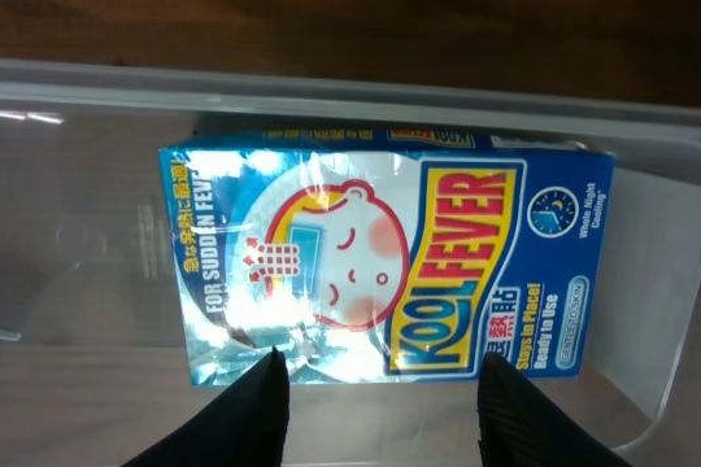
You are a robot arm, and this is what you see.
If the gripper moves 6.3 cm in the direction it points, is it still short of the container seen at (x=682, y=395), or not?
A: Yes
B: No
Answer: A
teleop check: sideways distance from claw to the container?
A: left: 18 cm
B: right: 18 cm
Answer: B
